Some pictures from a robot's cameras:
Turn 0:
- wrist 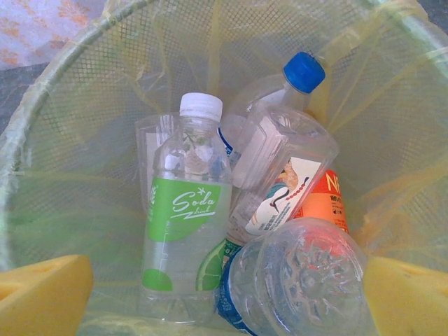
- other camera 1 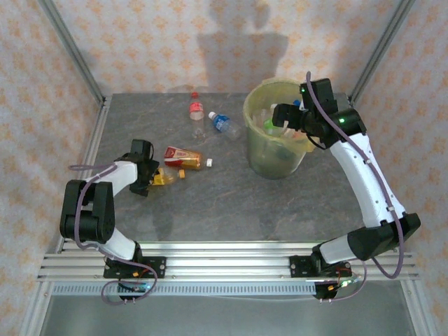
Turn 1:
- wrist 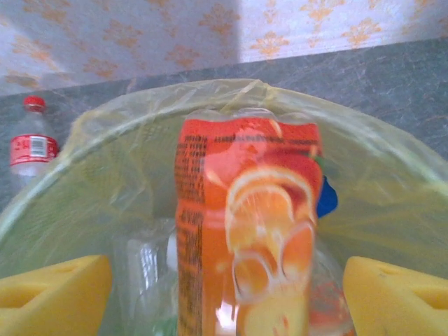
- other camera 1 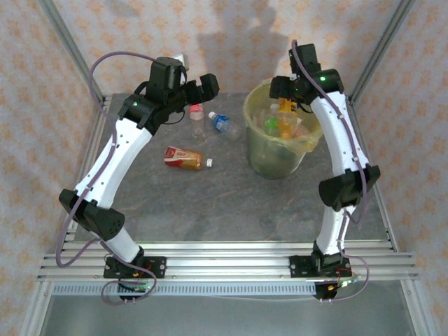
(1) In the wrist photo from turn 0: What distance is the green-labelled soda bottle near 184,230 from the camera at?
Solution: About 0.178 metres from the camera.
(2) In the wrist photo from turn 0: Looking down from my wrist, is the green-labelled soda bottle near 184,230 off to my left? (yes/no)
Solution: yes
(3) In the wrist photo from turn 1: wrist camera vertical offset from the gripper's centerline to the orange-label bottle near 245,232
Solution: Go 0.013 metres up.
